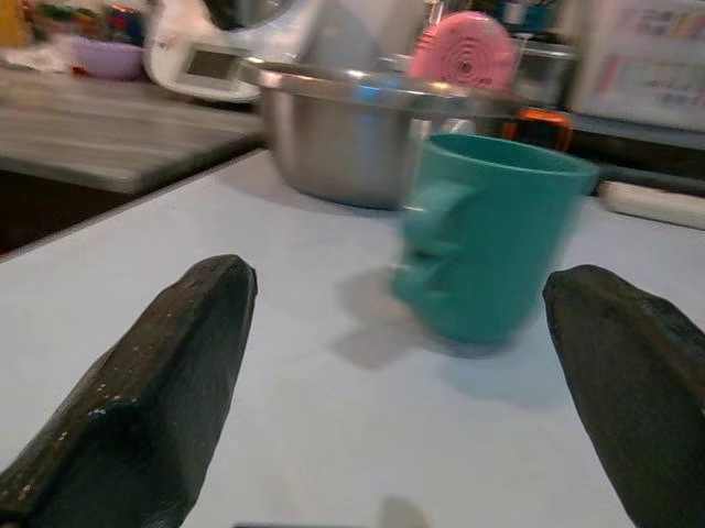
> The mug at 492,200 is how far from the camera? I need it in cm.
18.9 centimetres
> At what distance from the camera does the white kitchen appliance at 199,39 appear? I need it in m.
0.784 metres
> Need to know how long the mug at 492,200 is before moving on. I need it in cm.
11.4 centimetres
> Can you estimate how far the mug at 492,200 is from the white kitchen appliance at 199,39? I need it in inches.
30.3 inches
